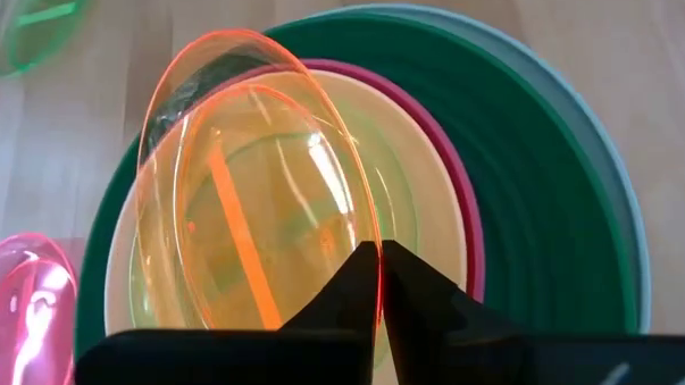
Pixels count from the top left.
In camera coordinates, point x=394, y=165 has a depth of 6.4 inches.
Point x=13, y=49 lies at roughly 15.3 inches from the camera.
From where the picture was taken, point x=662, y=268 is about 5.6 inches away.
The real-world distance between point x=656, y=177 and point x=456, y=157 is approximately 3.3 inches.
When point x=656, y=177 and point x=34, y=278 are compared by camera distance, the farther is point x=34, y=278.
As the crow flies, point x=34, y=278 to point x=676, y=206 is 15.9 inches.
